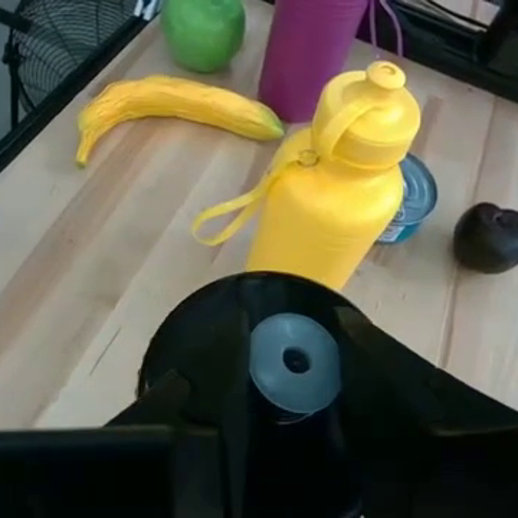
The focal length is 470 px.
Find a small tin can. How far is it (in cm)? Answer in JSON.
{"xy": [419, 202], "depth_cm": 38.1}
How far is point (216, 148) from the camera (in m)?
0.419
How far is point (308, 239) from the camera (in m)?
0.255
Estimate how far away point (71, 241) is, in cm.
35.2
